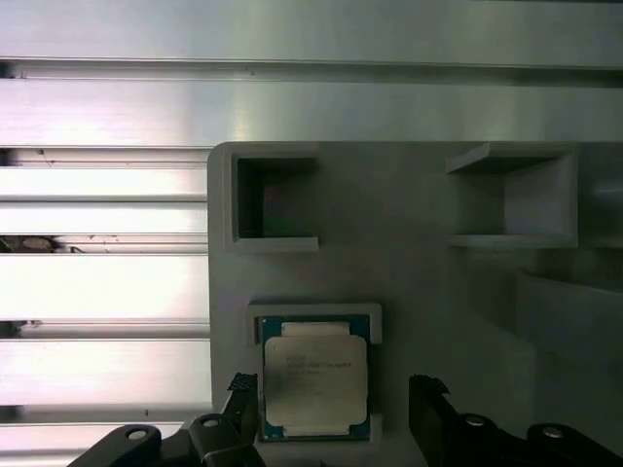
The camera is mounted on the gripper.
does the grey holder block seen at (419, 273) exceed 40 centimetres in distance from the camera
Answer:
No
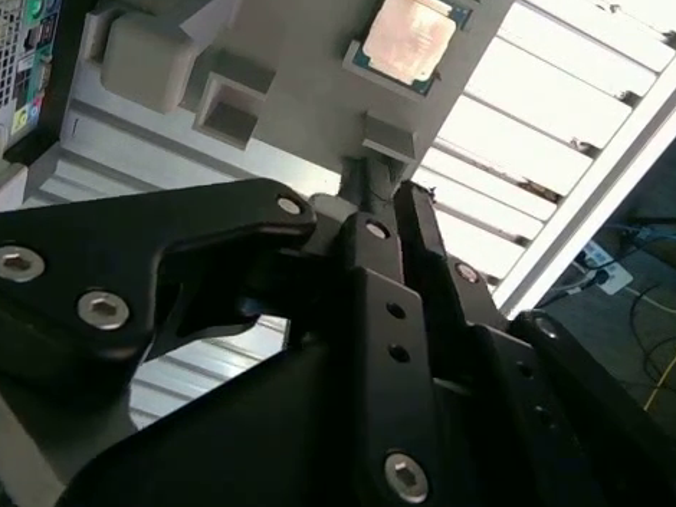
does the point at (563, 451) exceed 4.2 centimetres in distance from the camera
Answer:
Yes
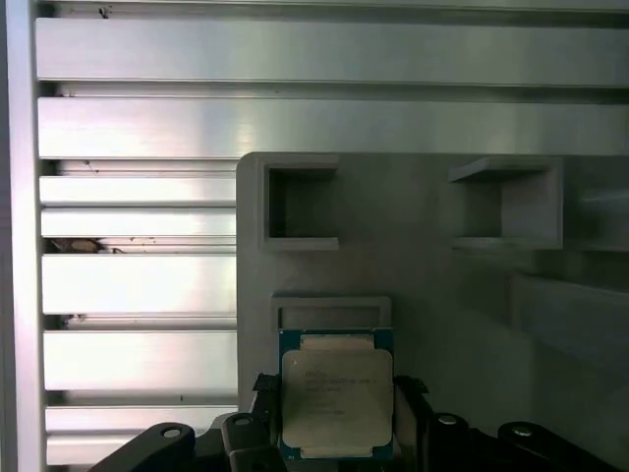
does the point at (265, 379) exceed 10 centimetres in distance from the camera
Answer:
Yes
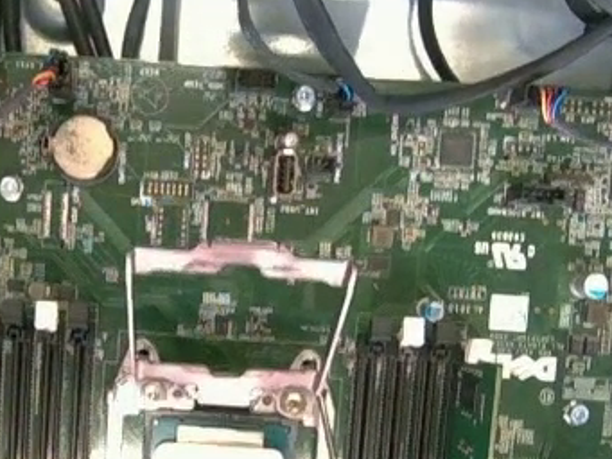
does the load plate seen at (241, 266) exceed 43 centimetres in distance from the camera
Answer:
No
